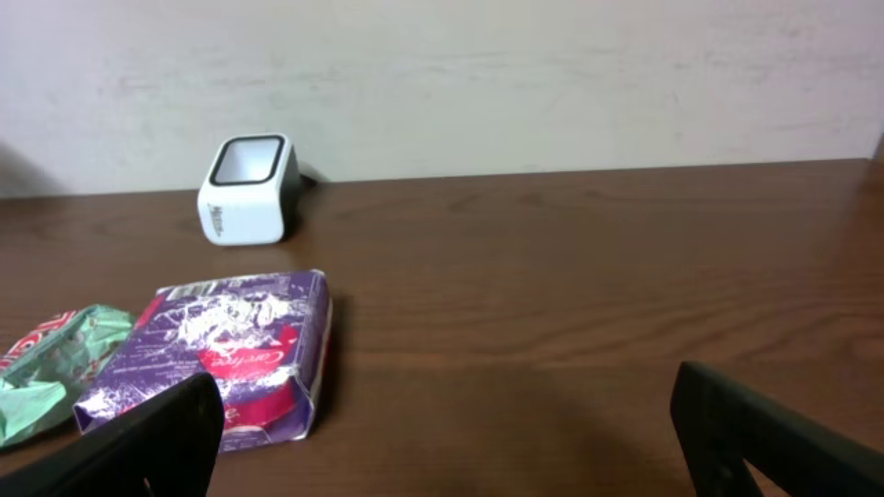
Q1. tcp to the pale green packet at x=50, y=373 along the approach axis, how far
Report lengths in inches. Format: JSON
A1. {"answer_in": 5.9}

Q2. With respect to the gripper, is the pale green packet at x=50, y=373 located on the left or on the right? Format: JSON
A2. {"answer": "left"}

